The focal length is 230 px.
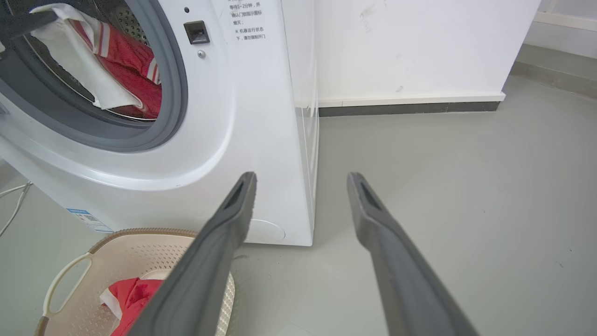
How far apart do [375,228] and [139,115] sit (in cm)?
51.9

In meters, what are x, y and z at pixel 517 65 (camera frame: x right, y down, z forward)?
(1.015, -0.461, 0.995)

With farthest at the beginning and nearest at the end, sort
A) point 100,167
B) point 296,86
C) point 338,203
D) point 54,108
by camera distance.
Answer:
point 338,203
point 100,167
point 54,108
point 296,86

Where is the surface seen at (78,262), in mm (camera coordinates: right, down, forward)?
(-421, 186, 416)

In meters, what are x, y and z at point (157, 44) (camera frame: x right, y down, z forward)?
(-0.162, -0.140, 0.258)

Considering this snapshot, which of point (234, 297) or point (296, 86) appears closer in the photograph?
point (296, 86)

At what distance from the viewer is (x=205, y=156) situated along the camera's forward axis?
0.38 m

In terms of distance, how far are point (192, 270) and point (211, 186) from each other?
14.38 inches

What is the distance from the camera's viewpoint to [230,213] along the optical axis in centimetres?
8.6

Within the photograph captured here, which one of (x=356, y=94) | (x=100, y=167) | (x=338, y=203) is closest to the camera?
(x=100, y=167)

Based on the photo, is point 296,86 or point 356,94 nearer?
point 296,86

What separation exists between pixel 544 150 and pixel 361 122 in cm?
59.0

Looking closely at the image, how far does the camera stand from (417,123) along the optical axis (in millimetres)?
866

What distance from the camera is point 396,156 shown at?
758mm

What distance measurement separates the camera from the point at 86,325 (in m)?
0.42

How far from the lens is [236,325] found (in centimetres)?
46.5

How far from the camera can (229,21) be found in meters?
0.22

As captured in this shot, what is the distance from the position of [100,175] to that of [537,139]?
48.49 inches

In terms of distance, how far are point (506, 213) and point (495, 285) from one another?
0.683ft

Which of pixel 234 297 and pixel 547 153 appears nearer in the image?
pixel 234 297

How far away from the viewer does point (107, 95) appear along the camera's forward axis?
1.070 feet

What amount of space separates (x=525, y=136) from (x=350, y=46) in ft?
2.19

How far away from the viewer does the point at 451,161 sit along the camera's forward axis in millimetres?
706
